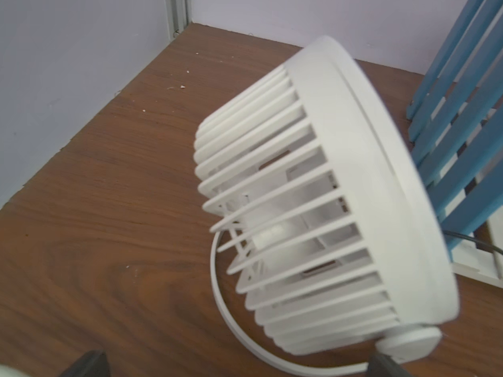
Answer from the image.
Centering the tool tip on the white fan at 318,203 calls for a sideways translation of 3.1 cm right.
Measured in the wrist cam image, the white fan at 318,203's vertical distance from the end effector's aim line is 4.2 cm up.
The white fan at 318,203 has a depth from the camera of 9.8 cm.
